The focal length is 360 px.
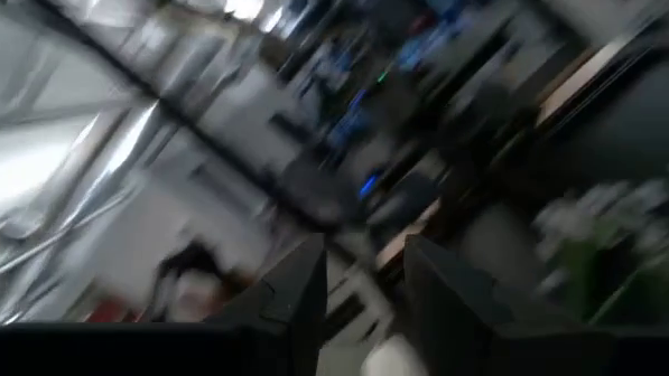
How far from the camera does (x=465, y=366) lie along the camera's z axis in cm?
7.1

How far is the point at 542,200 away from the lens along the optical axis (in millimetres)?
652

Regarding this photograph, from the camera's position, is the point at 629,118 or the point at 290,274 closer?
the point at 290,274

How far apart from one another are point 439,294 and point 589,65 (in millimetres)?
964

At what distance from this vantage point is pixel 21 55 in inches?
104.09

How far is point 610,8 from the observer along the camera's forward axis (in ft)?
7.376

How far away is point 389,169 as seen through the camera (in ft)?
4.213

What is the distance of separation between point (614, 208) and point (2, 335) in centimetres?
64.2

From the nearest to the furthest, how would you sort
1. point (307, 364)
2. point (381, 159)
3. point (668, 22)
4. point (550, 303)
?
point (307, 364), point (550, 303), point (381, 159), point (668, 22)

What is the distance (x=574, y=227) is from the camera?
517 millimetres

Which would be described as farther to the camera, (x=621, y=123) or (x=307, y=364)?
(x=621, y=123)

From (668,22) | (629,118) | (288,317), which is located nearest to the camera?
(288,317)

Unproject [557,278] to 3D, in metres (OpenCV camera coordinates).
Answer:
(0.319, 0.129, 0.518)

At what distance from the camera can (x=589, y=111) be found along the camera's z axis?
0.716 metres

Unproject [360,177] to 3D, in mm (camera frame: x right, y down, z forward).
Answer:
(100, -42, 1413)

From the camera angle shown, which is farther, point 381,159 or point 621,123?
point 381,159

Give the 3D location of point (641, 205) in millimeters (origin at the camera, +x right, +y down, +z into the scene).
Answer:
(417, 24, 490)

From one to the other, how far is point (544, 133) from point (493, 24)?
626 mm

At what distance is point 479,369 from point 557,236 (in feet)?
1.891

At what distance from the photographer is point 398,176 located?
4.213ft

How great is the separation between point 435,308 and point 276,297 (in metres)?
0.039

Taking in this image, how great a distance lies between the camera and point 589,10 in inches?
90.04
